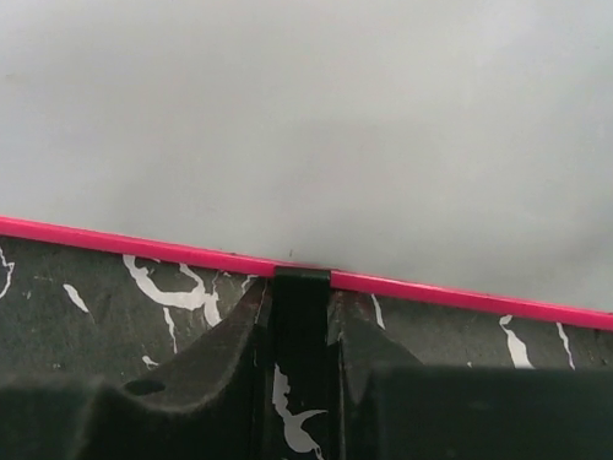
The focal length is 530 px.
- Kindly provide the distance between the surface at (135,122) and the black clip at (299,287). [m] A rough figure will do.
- I'd say 0.06 m.
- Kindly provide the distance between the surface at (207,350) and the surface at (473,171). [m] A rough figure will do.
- I'd say 0.08 m.
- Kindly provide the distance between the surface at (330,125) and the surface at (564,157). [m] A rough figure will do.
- I'd say 0.06 m.
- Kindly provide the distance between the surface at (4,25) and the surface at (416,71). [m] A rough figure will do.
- I'd say 0.11 m.
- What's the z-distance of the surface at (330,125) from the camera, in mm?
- Estimated at 138 mm.
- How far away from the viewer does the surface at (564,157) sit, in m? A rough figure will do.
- 0.14 m from the camera.
